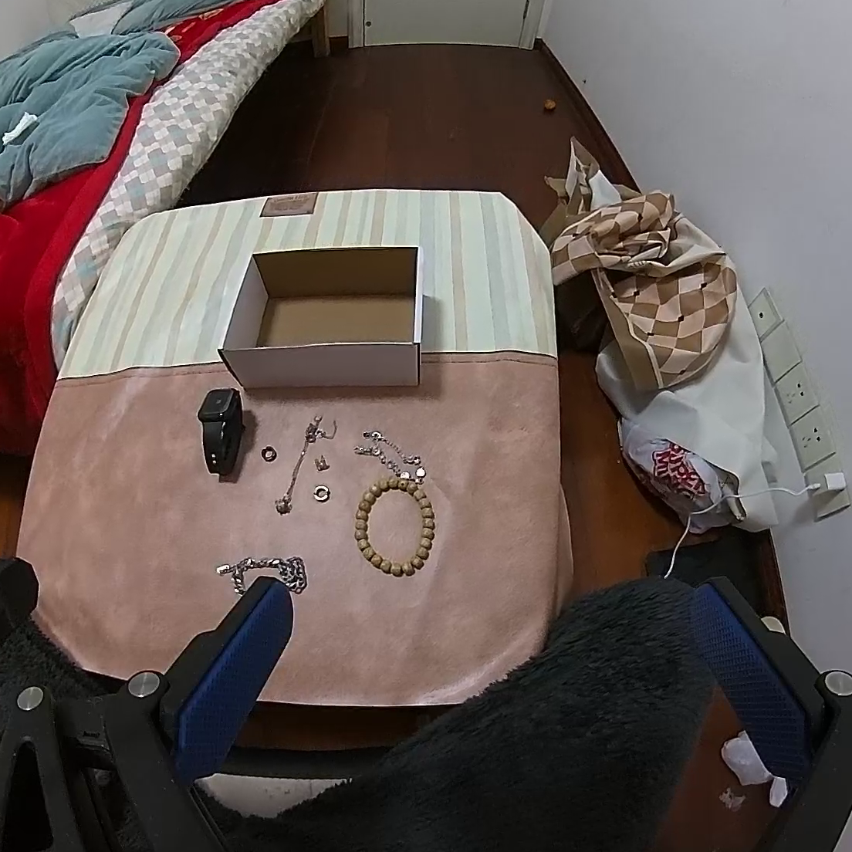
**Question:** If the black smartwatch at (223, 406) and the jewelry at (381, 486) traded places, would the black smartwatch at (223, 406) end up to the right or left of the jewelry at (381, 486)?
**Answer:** Right

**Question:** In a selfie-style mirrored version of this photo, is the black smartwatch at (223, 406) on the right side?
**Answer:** Yes

